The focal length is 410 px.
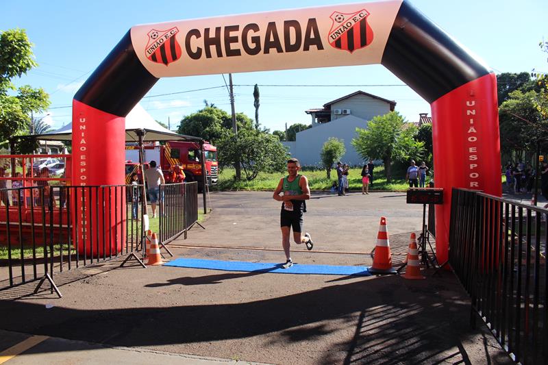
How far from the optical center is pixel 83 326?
4.32 meters

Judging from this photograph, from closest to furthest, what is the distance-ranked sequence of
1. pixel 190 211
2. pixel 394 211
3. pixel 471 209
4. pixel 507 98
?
pixel 471 209 < pixel 190 211 < pixel 394 211 < pixel 507 98

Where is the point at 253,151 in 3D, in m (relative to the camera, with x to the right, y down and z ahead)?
(-1.42, -2.09, 27.56)

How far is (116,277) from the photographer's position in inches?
245

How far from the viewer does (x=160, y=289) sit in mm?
5617

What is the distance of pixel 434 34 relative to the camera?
19.3 ft

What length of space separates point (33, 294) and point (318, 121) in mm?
50447

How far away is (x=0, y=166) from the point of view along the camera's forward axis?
9.66 m

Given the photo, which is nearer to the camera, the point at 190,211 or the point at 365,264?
the point at 365,264

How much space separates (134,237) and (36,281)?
385 centimetres

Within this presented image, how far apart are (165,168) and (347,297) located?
2162 centimetres

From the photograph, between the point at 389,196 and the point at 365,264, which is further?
the point at 389,196

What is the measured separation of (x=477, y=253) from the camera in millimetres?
4086

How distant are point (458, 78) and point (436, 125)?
32.4 inches

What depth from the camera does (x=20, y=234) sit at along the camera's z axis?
525cm

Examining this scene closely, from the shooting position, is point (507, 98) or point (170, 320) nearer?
point (170, 320)

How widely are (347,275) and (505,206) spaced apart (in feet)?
10.5

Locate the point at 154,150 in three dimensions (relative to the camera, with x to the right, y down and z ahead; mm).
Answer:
(-7549, -1990, 25688)

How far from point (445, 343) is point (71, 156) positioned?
7.23 metres

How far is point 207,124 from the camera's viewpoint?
163 feet

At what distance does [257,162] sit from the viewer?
90.5 ft

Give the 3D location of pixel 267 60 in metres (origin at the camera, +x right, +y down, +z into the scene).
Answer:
(-0.11, -2.05, 6.82)

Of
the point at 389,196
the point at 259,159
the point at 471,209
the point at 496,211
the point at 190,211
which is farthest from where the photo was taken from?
the point at 259,159
